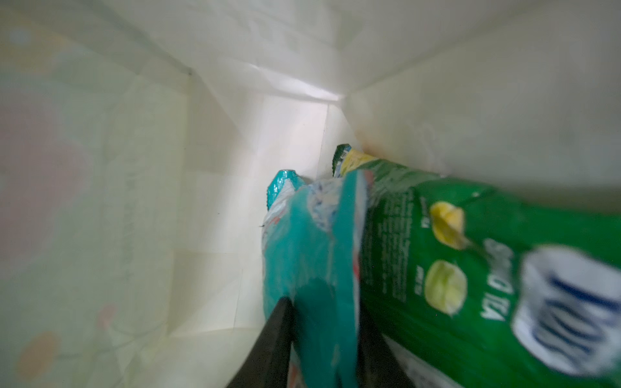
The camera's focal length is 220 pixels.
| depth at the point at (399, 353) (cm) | 8.8 |
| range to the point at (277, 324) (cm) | 7.4 |
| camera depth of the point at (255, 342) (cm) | 6.7 |
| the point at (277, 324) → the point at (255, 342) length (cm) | 0.9 |
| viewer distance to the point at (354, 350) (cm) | 6.9 |
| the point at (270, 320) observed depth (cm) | 7.6 |
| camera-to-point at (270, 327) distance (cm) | 7.3 |
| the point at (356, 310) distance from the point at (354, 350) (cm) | 1.1 |
